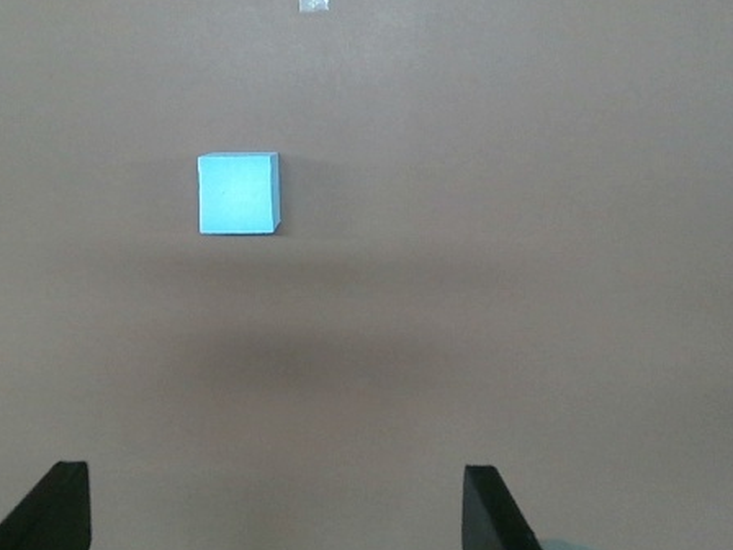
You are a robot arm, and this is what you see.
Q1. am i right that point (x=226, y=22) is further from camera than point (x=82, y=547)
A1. Yep.

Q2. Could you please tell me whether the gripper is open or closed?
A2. It is open.

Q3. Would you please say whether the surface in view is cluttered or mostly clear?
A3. The surface is mostly clear.

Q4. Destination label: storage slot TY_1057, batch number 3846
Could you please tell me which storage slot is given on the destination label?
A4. The storage slot on the label is TY_1057.

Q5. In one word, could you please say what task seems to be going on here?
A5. Picking

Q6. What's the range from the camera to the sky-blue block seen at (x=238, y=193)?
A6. 49.5cm.

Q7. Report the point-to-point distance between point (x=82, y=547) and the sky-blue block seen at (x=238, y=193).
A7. 37.1cm.

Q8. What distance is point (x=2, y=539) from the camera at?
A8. 11.4cm.

